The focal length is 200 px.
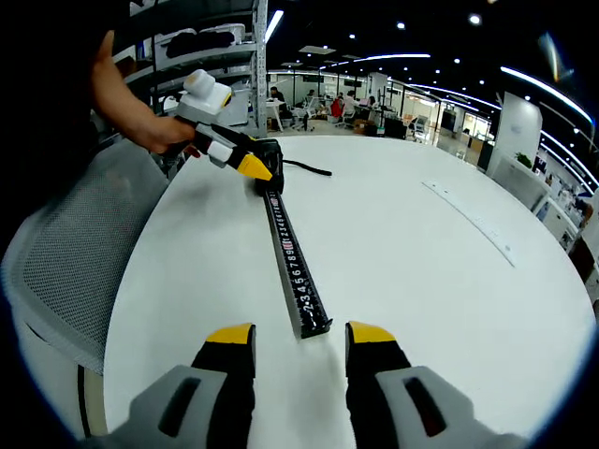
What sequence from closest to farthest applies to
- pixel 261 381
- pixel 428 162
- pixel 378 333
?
pixel 378 333 < pixel 261 381 < pixel 428 162

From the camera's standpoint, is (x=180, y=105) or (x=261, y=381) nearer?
(x=261, y=381)

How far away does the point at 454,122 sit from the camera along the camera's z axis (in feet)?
13.22

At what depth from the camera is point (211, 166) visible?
0.44m

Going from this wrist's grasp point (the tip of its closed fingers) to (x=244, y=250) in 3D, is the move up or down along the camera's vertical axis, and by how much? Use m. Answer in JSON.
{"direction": "up", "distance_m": 0.040}

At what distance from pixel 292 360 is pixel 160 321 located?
13.2 centimetres

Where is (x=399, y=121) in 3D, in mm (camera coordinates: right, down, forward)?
(2393, -2761, 3962)

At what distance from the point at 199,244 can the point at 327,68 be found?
6818 millimetres

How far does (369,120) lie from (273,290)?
5.09 metres

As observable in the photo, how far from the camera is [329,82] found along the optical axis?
4846 mm

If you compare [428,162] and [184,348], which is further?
[428,162]

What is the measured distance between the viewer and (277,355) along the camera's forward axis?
133mm

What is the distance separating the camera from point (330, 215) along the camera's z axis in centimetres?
28.0

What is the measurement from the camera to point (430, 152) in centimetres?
68.7

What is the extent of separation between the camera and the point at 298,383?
0.378ft

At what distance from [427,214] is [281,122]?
456.2 centimetres

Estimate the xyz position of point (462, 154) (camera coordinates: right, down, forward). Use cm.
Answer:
(418.8, -201.9, 364.1)

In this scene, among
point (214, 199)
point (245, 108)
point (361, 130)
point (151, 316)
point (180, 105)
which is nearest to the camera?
point (151, 316)

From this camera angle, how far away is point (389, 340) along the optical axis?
7.9cm

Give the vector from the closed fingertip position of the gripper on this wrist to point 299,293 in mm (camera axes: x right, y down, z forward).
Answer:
(-7, -8, 41)

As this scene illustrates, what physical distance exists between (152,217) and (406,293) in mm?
394

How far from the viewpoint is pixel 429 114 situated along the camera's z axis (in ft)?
14.59

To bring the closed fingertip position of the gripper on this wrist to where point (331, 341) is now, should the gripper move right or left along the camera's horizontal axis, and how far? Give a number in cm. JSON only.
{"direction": "right", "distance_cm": 1.9}

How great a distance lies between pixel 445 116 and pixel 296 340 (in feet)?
23.22

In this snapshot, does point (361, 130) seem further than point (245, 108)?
Yes

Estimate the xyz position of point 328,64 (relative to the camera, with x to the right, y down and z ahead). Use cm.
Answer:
(77.2, -523.4, 449.5)

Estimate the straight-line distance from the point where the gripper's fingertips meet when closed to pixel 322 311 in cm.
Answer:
2.9
